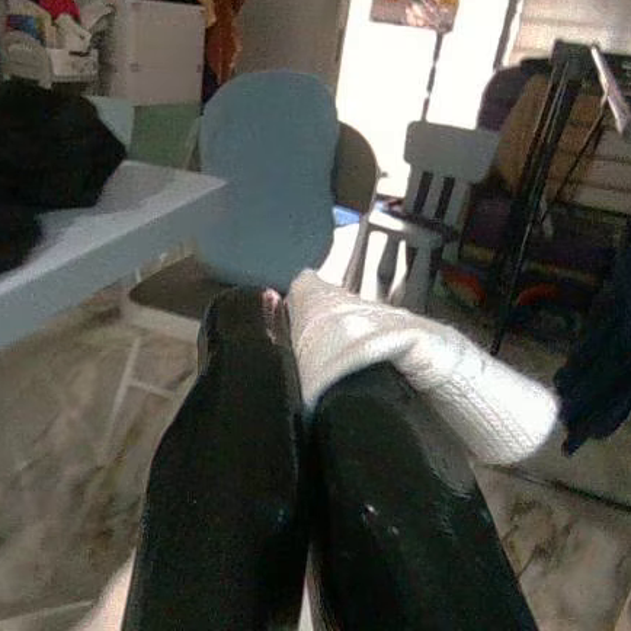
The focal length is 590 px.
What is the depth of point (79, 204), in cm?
64.2
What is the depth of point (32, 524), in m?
1.13
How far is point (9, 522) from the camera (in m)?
1.13
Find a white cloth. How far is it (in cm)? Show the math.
Position in the image: (502, 413)
Edges: (292, 334), (547, 437)
Apparent size = √((547 − 292)² + (437 − 334)²) = 275 px
Actual size ≈ 3.4 cm
Distance = focal length × actual size / apparent size = 590 × 3.4 / 275 = 7.3 cm
